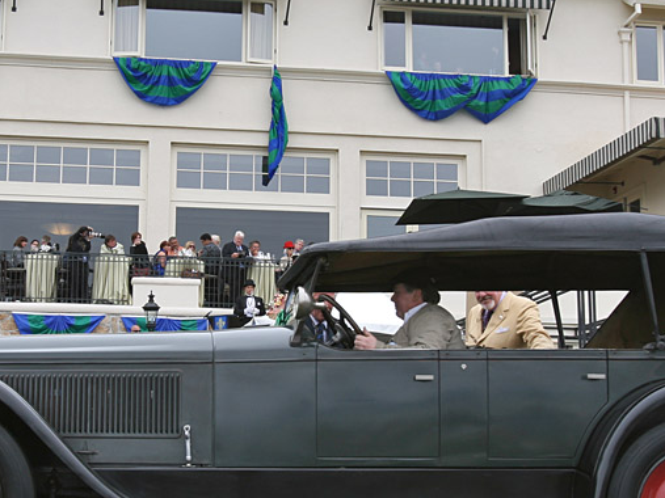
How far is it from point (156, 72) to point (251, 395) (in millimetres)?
18734

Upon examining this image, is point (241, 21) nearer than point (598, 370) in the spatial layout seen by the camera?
No

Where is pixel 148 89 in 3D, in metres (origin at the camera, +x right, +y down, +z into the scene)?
(-4.15, -3.60, 23.61)

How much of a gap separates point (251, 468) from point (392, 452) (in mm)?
785

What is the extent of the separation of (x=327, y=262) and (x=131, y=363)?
4.25ft

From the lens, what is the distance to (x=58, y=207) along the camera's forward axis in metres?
23.3

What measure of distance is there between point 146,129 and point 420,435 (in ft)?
61.8

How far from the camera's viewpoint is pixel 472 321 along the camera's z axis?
7.43 meters

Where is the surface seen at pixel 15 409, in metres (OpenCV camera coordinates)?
(-1.70, 0.86, 5.52)

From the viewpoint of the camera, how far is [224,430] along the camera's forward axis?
5817 mm

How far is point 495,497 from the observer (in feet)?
19.4

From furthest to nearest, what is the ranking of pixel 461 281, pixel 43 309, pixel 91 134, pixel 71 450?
pixel 91 134
pixel 43 309
pixel 461 281
pixel 71 450

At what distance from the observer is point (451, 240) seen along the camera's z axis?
611 centimetres

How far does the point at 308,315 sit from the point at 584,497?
1800mm

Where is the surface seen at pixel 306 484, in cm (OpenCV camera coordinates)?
(-15, 129, 578)

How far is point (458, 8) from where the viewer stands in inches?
1013

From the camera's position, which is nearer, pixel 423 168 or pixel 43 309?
pixel 43 309

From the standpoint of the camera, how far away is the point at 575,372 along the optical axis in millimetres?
6013

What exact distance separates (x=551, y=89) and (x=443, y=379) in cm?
2051

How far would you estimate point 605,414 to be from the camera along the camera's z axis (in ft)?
19.7

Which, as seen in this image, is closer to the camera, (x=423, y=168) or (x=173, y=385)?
(x=173, y=385)

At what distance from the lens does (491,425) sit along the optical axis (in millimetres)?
5909

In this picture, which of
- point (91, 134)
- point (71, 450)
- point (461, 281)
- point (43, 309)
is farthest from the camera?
point (91, 134)
